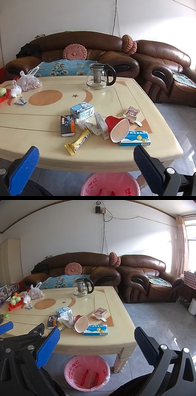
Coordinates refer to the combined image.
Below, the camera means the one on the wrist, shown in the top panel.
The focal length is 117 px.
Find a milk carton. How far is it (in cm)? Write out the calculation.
Position in the image: (81, 110)
Opposite edges: (73, 115), (93, 105)
Span in pixels = √((93 − 73)² + (115 − 105)²) = 22 px
Physical span ≈ 9.1 cm
Distance = focal length × physical span ÷ span in pixels = 117 × 9.1 ÷ 22 = 48.4 cm
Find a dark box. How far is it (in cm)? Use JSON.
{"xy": [67, 125], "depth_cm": 41.5}
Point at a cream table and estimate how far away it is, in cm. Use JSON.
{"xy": [15, 129], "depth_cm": 43.0}
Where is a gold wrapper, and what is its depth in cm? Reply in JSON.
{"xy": [78, 142], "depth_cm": 35.4}
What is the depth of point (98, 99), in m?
0.62
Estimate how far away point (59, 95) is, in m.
0.67
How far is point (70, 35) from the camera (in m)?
1.59
